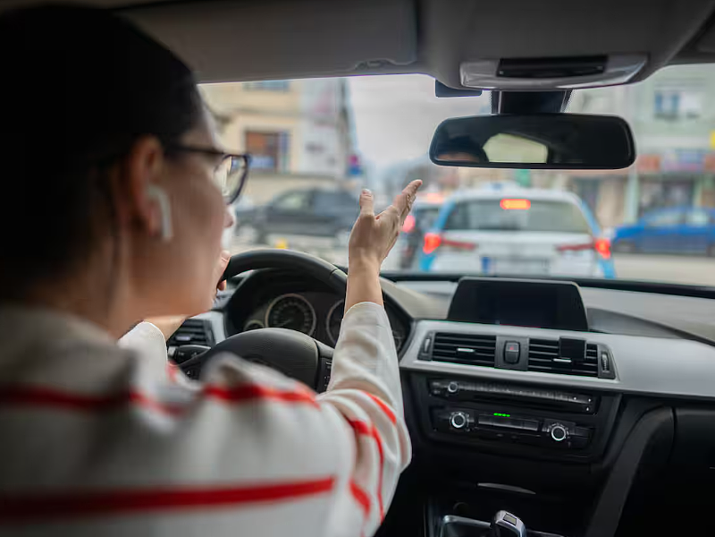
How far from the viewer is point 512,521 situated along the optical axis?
2.50m

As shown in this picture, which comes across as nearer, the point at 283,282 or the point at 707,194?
the point at 283,282

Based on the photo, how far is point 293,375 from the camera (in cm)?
227

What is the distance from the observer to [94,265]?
863 millimetres

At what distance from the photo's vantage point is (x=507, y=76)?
215cm

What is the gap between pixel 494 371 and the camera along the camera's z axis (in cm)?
257

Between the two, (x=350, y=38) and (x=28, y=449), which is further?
(x=350, y=38)

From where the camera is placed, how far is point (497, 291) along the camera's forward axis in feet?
9.84

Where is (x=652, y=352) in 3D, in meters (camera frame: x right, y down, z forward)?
(1.28, 0.36, 2.56)

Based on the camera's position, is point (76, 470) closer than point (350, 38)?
Yes

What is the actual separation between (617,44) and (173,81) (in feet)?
5.02

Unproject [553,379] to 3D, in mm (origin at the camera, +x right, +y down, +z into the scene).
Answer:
(825, 468, 2491)

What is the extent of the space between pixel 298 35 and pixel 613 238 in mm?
6652

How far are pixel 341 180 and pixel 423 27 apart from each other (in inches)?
785

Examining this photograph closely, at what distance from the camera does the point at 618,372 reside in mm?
2485

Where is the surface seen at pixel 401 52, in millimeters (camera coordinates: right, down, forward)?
(165, -807, 2209)

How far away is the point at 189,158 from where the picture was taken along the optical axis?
980 millimetres

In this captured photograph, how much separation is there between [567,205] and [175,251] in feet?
15.9

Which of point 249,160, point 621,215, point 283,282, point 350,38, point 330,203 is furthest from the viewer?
point 621,215

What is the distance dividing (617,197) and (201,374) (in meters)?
17.0

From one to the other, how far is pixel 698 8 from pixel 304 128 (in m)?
21.2

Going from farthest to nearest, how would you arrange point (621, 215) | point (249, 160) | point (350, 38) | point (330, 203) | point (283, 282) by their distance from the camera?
point (621, 215) > point (330, 203) > point (283, 282) > point (350, 38) > point (249, 160)

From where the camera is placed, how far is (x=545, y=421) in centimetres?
250
